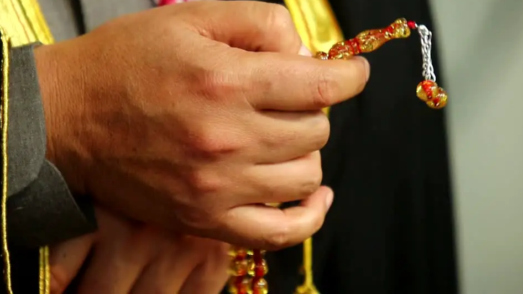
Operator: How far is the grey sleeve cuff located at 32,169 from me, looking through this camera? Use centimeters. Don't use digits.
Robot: Thirty-three centimetres.
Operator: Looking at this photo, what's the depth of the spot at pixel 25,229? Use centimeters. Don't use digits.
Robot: Thirty-four centimetres.
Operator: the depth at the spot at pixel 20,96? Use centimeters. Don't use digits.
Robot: Thirty-three centimetres.
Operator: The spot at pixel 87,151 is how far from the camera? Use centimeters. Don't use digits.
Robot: Thirty-four centimetres.
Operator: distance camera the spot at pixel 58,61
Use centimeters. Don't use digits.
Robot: Thirty-four centimetres.
